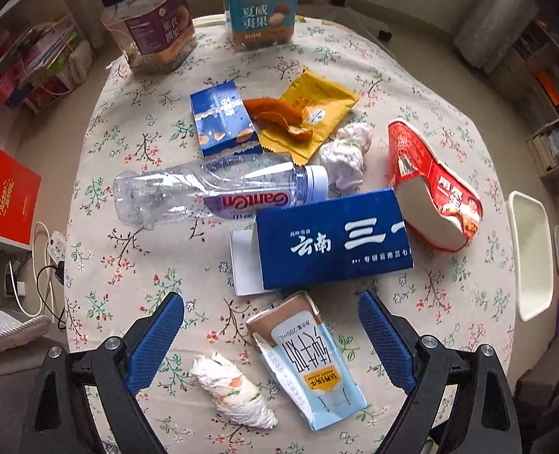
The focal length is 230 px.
* **the surface at (126, 251) depth:** 19.5 cm
* **straight-line distance the surface at (249, 62) to the surface at (301, 330):** 31.9 cm
* **the surface at (249, 62) vs the surface at (406, 185) farther:** the surface at (249, 62)
